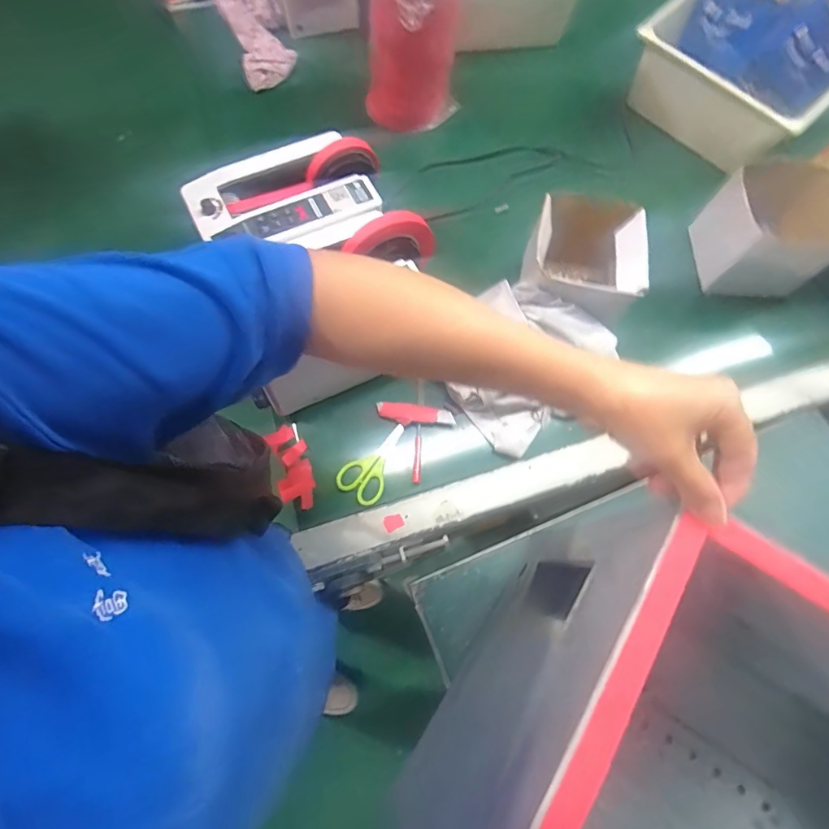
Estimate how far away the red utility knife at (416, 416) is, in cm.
59.5
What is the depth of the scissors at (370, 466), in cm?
58.0
